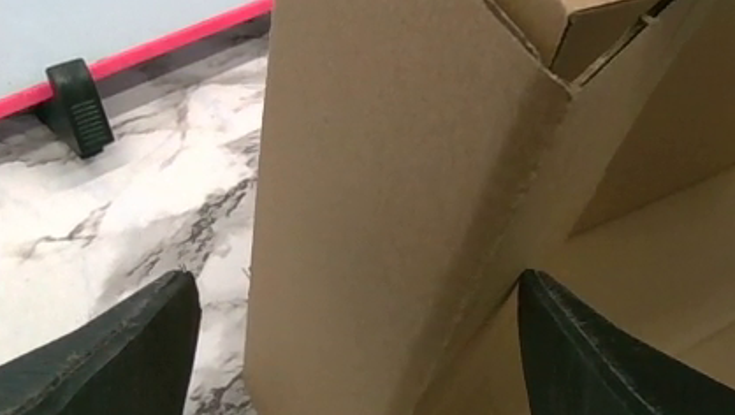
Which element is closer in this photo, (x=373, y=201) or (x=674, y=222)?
(x=373, y=201)

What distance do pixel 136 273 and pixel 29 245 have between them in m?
0.037

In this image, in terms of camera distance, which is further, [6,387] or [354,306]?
[354,306]

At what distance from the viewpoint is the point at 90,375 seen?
96 mm

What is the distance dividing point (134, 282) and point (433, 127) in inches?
7.12

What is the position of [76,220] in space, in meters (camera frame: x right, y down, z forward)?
(-0.101, 0.005, 0.267)

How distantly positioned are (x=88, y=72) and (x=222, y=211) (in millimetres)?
67

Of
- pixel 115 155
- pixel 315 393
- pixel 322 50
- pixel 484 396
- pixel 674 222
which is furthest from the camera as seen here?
pixel 674 222

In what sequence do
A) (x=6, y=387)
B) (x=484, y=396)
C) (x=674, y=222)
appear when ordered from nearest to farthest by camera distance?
(x=6, y=387) → (x=484, y=396) → (x=674, y=222)

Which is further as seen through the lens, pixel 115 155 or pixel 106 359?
pixel 115 155

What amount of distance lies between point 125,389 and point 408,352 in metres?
0.045

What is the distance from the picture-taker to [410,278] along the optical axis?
0.120m

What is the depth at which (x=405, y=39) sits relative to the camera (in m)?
0.101

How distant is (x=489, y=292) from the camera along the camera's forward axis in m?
0.126

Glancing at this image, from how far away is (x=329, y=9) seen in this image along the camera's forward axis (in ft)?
0.380

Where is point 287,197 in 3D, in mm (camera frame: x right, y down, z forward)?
(-16, -2, 156)

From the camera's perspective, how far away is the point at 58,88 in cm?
25.8

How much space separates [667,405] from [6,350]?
209 millimetres

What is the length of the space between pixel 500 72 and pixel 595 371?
0.128ft

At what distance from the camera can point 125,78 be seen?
0.309 m

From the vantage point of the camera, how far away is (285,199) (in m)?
0.157

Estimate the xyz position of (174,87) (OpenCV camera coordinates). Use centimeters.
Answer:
(-7.9, -5.0, 31.6)

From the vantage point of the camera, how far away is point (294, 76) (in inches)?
5.27
